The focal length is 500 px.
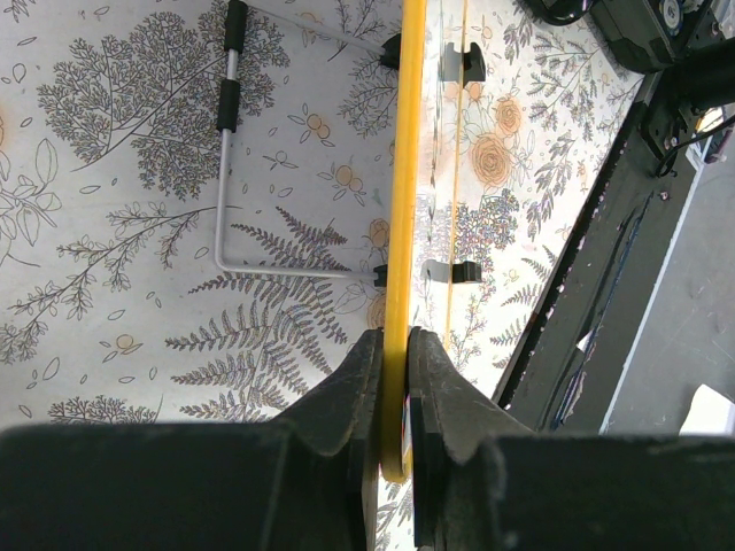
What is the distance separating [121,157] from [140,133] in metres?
0.016

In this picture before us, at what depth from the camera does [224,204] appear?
0.282 metres

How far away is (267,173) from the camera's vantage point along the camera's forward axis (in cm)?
29.3

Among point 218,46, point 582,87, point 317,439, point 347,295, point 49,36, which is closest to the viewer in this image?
point 317,439

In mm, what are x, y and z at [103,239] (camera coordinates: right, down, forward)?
(-130, -18, 254)

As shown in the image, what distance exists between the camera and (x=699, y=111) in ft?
1.648

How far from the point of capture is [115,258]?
257 mm

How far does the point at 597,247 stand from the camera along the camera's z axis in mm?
443

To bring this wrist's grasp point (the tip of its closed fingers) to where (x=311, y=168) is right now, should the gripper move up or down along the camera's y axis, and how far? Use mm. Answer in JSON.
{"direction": "up", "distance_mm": 86}

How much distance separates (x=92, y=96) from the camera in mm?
252

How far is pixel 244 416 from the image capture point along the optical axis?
0.946 feet

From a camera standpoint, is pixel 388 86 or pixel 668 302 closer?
pixel 388 86

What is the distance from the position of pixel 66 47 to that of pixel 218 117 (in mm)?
73

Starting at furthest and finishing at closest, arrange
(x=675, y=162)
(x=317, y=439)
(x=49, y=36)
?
(x=675, y=162) → (x=49, y=36) → (x=317, y=439)

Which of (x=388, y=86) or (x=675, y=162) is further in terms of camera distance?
(x=675, y=162)

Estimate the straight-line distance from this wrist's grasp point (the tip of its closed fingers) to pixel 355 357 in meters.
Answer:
0.033

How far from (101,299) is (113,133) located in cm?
8.2

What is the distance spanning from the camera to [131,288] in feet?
0.854

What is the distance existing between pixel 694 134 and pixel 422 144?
0.527 m

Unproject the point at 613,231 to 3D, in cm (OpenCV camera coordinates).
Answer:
(23.6, -4.2, 45.4)

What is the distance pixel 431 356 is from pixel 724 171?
62.3 cm

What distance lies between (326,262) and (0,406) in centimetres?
17.4

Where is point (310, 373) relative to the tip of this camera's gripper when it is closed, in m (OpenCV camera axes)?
(-0.045, 0.040, 0.159)

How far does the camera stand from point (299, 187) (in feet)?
0.993

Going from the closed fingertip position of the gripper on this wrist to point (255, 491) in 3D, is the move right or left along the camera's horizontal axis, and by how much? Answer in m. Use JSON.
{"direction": "left", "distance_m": 0.019}

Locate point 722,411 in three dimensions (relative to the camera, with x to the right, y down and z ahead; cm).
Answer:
(42.8, 16.4, 55.4)

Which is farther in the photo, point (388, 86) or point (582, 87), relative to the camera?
point (582, 87)
